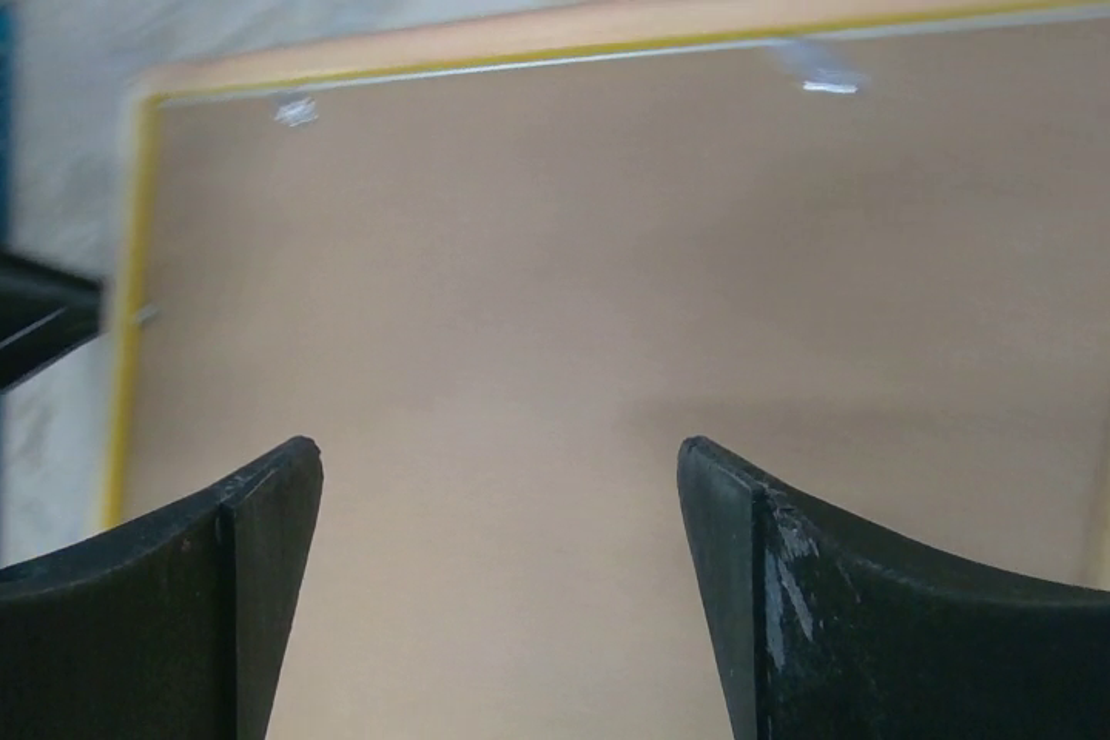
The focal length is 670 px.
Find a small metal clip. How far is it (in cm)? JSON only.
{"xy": [813, 62], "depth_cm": 19.8}
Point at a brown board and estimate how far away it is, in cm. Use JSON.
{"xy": [544, 269], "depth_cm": 24.4}
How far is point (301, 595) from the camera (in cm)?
31.0
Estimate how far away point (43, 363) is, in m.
0.338
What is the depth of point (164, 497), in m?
0.364
